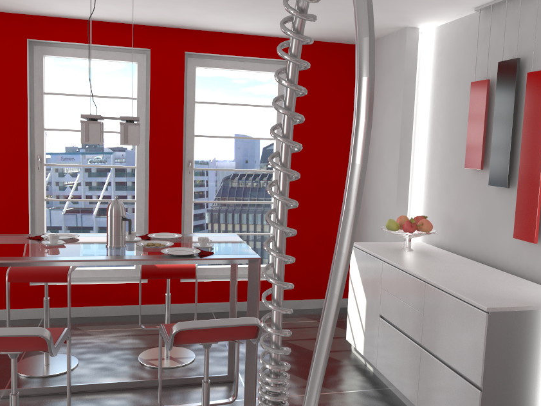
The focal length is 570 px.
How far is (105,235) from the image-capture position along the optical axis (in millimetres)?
3639

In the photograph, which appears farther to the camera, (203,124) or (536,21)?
(203,124)

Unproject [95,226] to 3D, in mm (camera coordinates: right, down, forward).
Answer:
(-1592, 212, 5256)

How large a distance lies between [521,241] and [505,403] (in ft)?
3.63

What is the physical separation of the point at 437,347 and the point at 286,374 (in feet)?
8.97

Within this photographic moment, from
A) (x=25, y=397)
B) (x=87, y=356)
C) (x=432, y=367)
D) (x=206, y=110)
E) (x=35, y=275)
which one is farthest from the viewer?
(x=206, y=110)

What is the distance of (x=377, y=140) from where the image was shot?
16.8 ft

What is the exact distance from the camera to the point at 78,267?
526 cm

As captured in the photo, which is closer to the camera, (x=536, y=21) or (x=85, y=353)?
(x=536, y=21)

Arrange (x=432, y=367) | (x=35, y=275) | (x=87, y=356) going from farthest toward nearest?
(x=87, y=356)
(x=35, y=275)
(x=432, y=367)

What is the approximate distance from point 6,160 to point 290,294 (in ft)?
9.28

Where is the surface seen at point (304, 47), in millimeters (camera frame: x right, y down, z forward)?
(322, -1465, 5381)

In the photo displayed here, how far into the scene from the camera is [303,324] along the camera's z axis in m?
5.16

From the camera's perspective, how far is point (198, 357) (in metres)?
4.30

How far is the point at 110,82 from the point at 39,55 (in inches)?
24.2

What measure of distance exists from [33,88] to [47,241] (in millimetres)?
2256

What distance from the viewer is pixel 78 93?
510 centimetres

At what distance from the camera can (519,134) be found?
11.5ft

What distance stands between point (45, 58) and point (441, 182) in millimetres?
3503

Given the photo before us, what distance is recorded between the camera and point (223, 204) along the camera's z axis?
5.50 meters

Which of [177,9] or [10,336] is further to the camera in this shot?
[177,9]

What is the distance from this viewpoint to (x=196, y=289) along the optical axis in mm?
4061

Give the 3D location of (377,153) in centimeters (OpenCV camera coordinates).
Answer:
(96, -45, 512)
